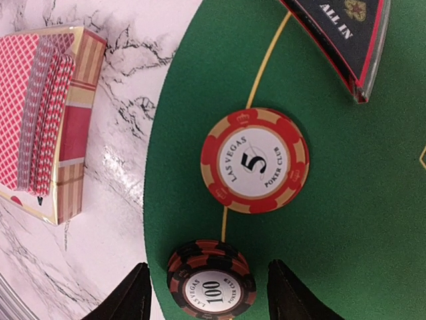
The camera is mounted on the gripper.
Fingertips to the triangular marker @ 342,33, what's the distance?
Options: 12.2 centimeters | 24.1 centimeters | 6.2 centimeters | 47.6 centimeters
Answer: 12.2 centimeters
